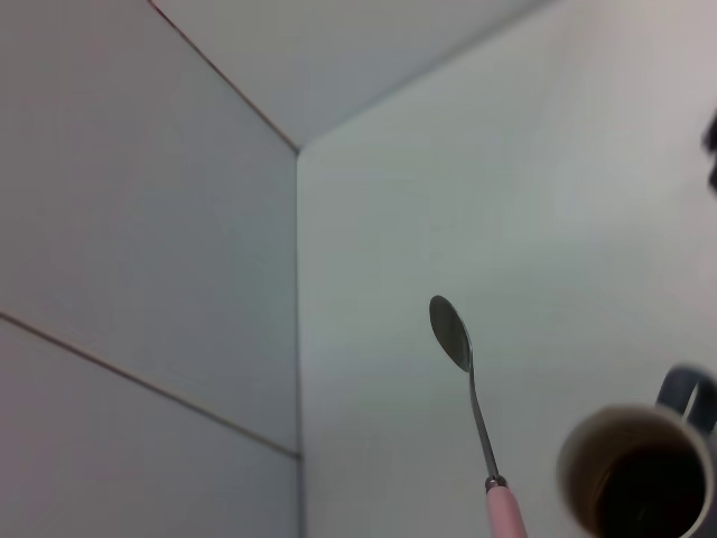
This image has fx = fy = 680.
how far between the point at (x=262, y=495) and the point at (x=622, y=246)
Measure in cm. Reply in plain English.

Just about 33.4cm.

Quick one: depth of the point at (x=262, y=495)? Measure in cm. Reply in plain English.

About 53.6cm.

I'd like the distance from the camera to the point at (x=603, y=170). Measure in cm. Reply in plain English.

Roughly 55.4cm from the viewpoint.

Say which is more distant from the camera: the point at (x=686, y=383) or the point at (x=201, y=418). Reply in plain English.

The point at (x=201, y=418) lies farther out.

Q: distance between the point at (x=686, y=383) and the point at (x=596, y=460)? Measure in cm. Reply in plain English.

Roughly 6.9cm.

